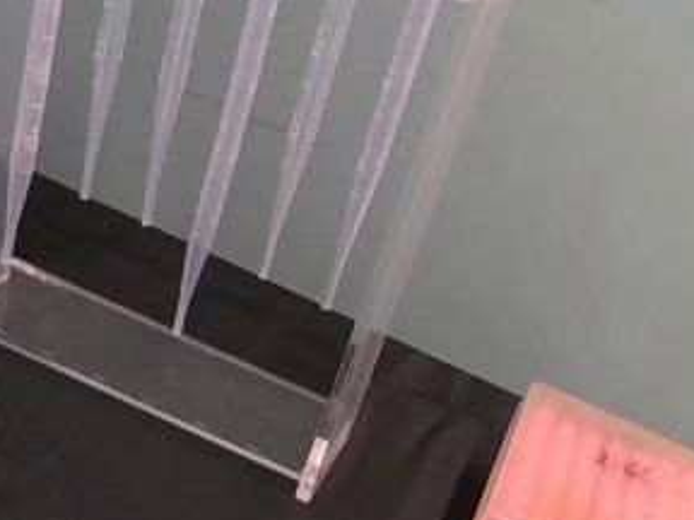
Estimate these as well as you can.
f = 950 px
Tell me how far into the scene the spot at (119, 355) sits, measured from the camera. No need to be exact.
14 inches.

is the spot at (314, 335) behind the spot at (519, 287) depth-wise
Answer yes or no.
No.

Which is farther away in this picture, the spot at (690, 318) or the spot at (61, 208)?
The spot at (690, 318).

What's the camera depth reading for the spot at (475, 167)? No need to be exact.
28 inches.

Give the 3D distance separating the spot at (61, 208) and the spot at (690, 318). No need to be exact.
19 inches.

